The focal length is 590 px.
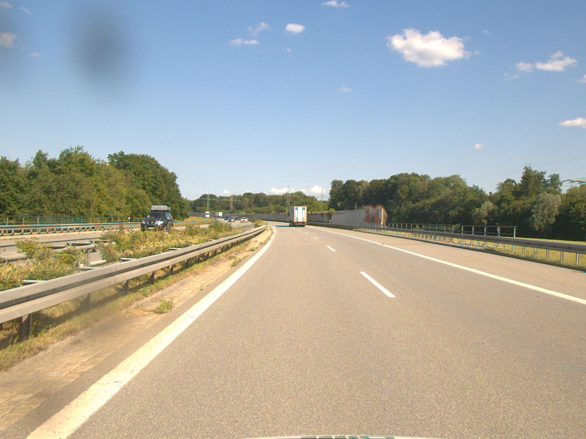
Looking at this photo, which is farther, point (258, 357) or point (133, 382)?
point (258, 357)

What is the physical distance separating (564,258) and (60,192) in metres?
60.1

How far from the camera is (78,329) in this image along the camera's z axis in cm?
796

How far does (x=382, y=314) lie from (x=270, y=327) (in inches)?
86.8

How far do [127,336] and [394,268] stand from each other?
41.0 feet

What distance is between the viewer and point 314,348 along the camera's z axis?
280 inches

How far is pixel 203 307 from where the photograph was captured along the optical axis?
1040 cm

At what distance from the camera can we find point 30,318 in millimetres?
7153

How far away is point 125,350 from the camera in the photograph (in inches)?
277

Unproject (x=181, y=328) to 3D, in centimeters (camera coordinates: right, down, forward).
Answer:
(-158, 147, 845)

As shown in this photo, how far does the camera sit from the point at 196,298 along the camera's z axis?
38.0 feet

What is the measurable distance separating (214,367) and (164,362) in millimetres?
656

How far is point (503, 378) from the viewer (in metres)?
5.70

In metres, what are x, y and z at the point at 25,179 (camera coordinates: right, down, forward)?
(-35.48, -5.13, 79.86)

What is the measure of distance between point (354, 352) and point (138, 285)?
22.0ft

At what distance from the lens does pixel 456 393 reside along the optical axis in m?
5.25

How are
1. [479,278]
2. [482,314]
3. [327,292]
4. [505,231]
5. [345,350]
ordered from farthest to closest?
[505,231] > [479,278] > [327,292] > [482,314] > [345,350]

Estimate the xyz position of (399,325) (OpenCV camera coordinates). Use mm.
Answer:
(1557, 1487, 8625)

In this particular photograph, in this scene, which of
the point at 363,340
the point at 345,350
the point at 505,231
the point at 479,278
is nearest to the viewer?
the point at 345,350

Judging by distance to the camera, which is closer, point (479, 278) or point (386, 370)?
point (386, 370)

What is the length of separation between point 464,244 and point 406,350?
92.6 ft

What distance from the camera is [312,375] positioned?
5996mm

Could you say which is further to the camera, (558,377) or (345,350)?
(345,350)
